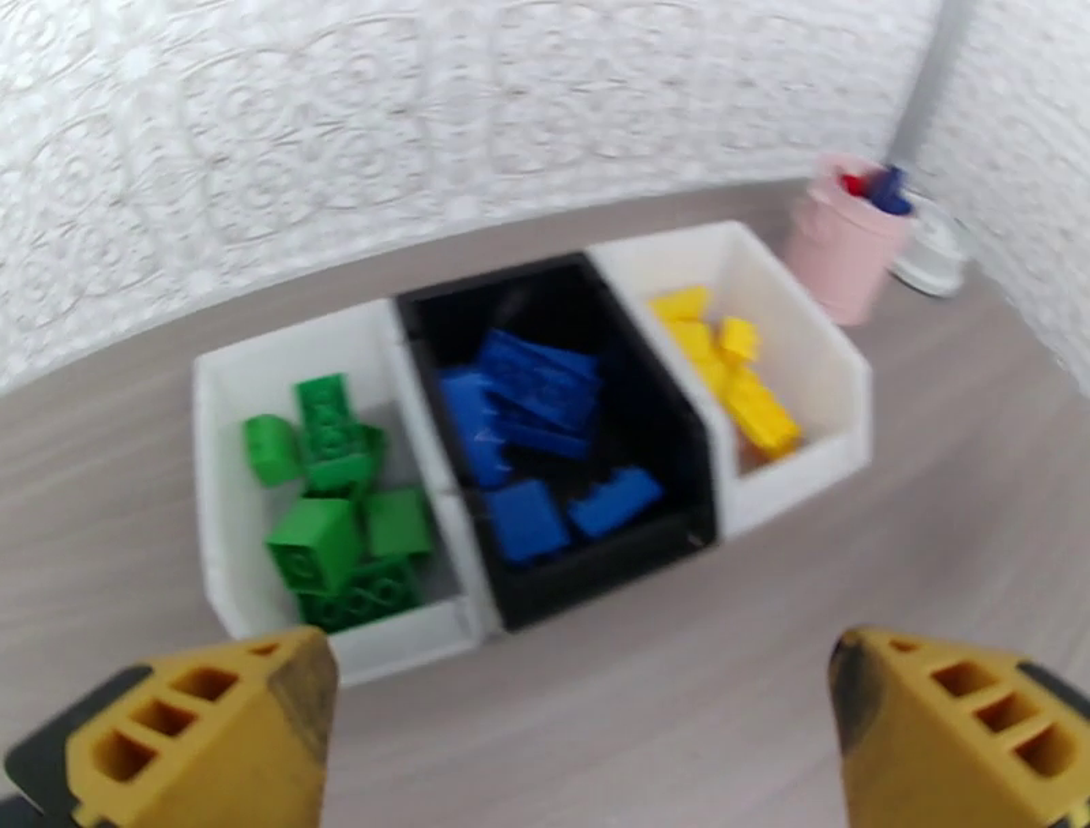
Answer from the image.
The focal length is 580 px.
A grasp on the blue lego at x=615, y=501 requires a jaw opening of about 2.3 cm.
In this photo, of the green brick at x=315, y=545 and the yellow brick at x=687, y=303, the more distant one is the yellow brick.
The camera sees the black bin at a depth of 34.2 cm.
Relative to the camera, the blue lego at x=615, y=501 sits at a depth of 28.9 cm.
